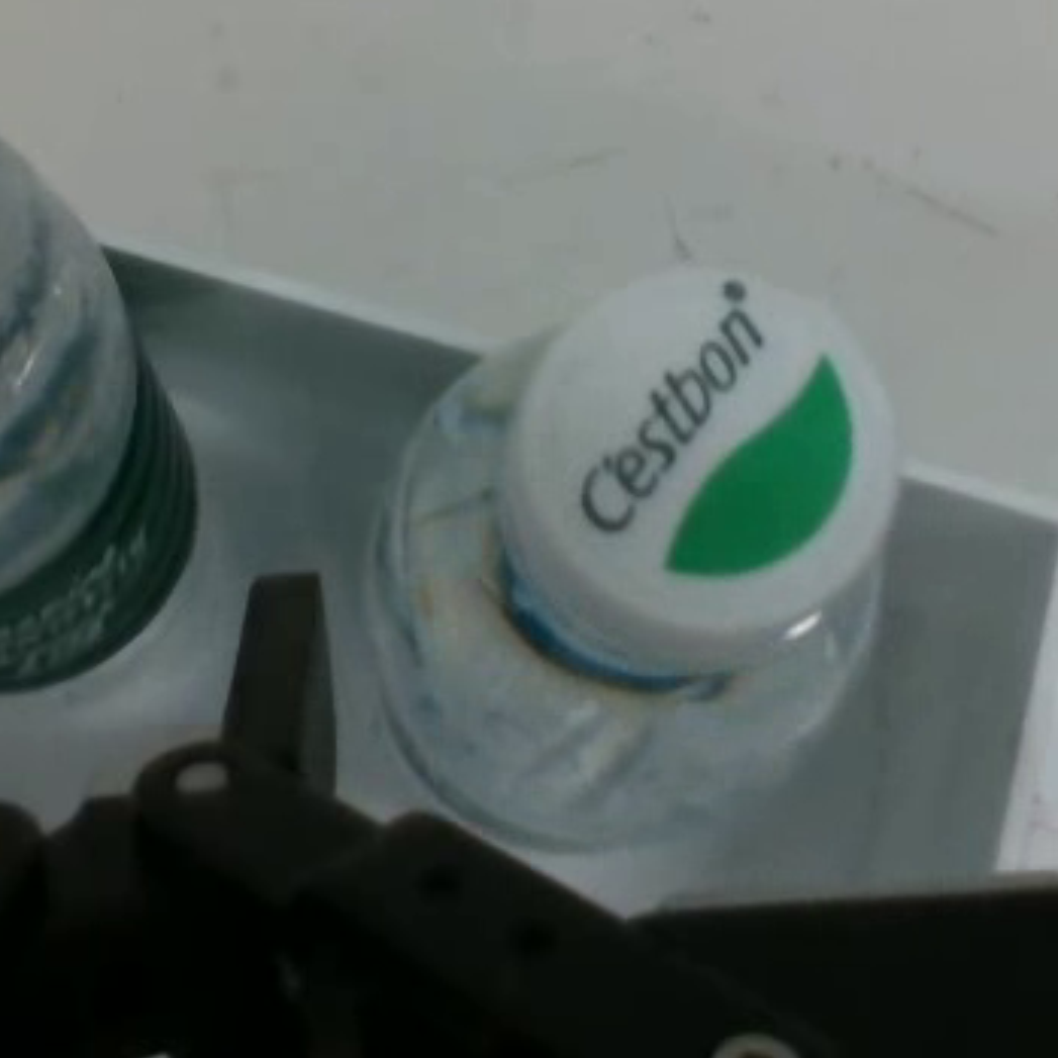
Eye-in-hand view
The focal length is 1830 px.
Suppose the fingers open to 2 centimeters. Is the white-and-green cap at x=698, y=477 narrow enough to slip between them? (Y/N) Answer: N
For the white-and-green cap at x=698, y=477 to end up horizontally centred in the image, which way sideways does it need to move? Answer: left
